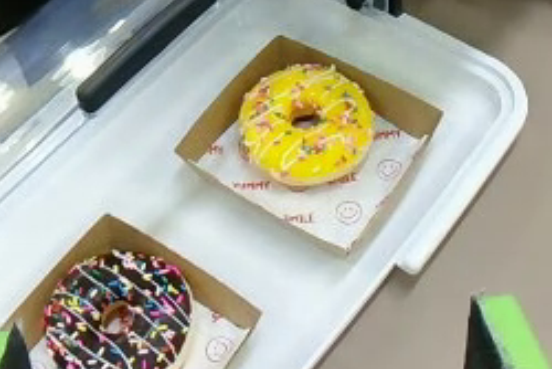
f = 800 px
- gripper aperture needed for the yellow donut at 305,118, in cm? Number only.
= 9.0
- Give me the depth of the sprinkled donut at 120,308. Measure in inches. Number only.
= 18.4
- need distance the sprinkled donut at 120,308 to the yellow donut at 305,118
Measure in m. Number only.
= 0.187
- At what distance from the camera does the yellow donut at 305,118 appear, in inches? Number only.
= 21.9
